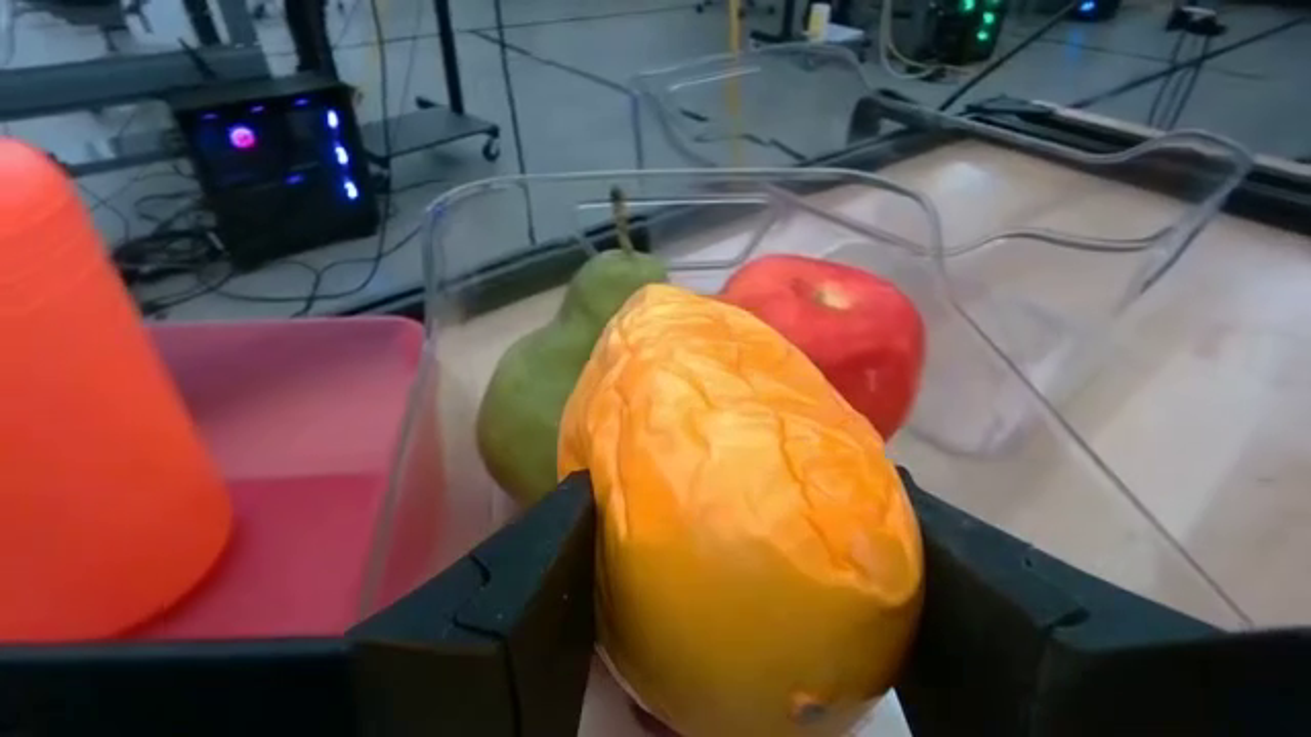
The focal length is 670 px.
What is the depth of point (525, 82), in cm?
373.4
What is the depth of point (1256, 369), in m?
0.338
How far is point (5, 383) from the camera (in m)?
0.160
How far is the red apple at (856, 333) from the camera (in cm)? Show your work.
Actual size ~ 6.6 cm
Endpoints: (768, 257), (917, 385)
Size in pixels = sqrt((917 - 768)**2 + (385 - 257)**2) = 196 px
Depth = focal length * actual size / size in pixels = 670 * 6.6 / 196 = 22.6 cm
